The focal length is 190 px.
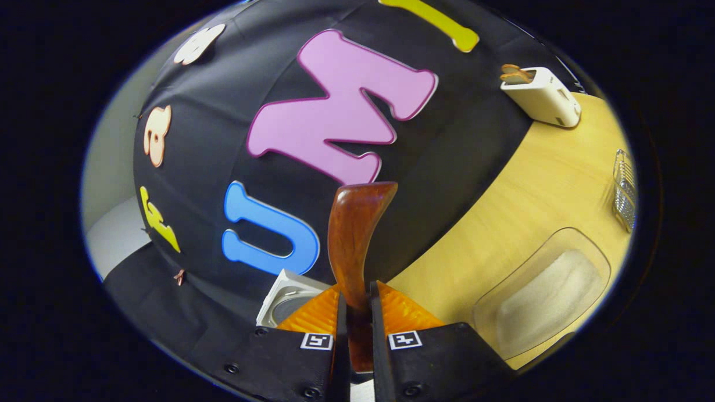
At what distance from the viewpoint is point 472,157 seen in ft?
1.36

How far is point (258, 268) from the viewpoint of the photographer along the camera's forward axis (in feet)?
1.63

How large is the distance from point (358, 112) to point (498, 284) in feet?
1.69

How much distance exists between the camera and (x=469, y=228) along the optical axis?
1.622 ft

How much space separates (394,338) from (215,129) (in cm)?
51.4

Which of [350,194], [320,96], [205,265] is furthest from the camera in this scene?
[205,265]

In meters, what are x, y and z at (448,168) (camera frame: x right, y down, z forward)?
(0.229, -0.094, 0.423)

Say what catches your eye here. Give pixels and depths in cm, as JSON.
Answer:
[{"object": "wooden spoon", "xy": [351, 244], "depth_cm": 9.1}]

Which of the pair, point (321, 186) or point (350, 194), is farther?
point (321, 186)

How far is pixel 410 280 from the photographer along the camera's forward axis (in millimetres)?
610

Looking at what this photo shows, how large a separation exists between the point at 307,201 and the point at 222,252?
0.36m

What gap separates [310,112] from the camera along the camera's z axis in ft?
1.06

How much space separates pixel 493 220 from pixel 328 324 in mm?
519

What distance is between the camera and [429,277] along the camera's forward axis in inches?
20.73

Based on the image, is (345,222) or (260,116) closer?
(345,222)

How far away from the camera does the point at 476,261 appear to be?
395 mm

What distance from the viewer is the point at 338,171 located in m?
0.39

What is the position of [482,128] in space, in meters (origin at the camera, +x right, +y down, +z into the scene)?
(0.327, -0.216, 0.371)
